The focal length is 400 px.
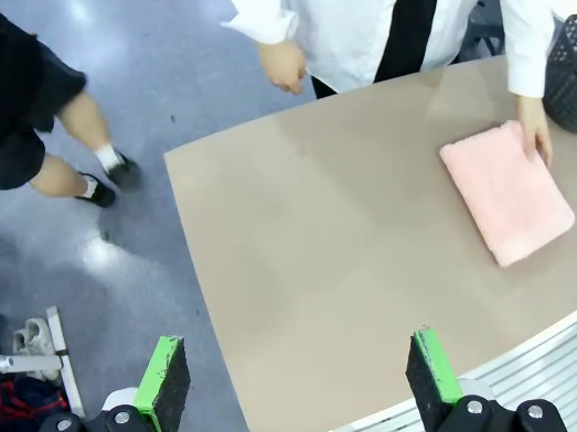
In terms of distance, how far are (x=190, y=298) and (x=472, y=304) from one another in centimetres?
117.9

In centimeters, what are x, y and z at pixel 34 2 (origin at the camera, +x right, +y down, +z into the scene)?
(-187.7, -159.3, 223.4)

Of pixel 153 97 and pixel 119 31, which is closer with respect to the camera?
pixel 153 97

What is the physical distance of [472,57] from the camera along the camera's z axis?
1.72 m

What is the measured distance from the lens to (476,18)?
4.752 ft

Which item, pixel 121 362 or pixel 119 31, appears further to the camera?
pixel 119 31

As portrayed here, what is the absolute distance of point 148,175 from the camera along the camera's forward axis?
1738 mm

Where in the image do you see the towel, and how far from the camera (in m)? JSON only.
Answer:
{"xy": [508, 192], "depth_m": 0.666}

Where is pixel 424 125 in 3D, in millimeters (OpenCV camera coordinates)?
(276, -188, 774)

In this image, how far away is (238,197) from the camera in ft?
2.44

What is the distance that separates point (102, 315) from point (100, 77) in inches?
49.49

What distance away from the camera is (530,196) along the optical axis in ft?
2.17

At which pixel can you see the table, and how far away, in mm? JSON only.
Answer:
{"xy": [312, 281], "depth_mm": 692}

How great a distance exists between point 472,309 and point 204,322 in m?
1.13

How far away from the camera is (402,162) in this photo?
0.75 meters

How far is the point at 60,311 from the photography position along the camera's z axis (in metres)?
1.57

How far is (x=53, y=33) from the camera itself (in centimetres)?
209.2

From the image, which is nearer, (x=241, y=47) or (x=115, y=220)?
(x=115, y=220)

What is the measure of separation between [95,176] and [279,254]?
4.577ft
